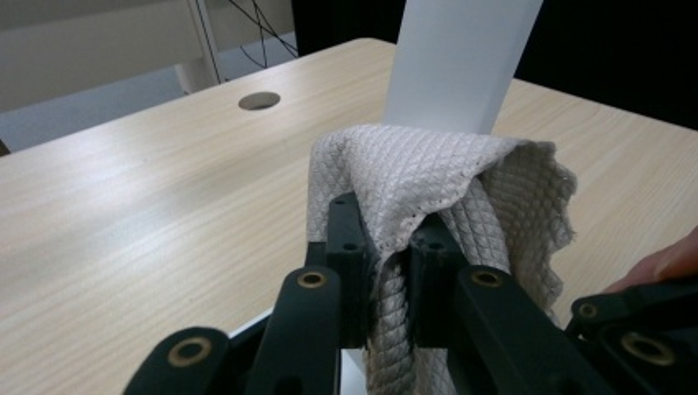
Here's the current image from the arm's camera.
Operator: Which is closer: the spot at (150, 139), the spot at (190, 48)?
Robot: spot at (150, 139)
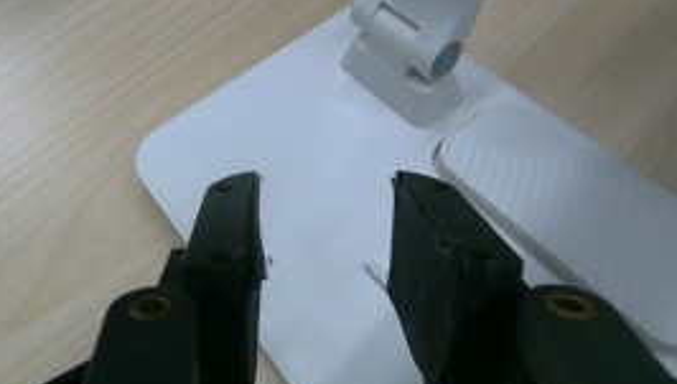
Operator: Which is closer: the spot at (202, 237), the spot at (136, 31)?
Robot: spot at (202, 237)
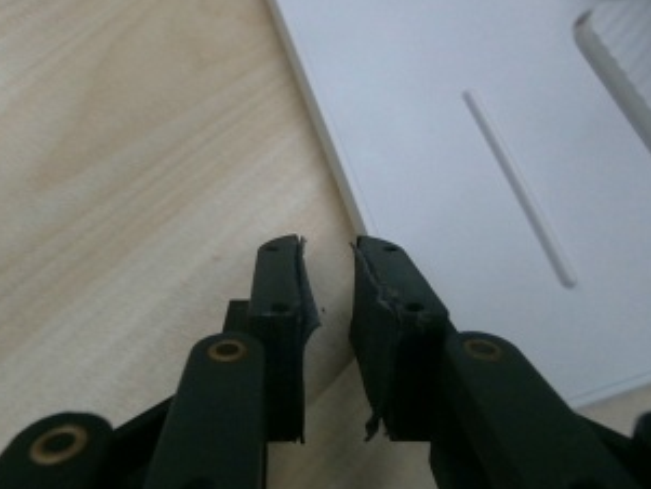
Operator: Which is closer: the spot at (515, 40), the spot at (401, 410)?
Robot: spot at (401, 410)
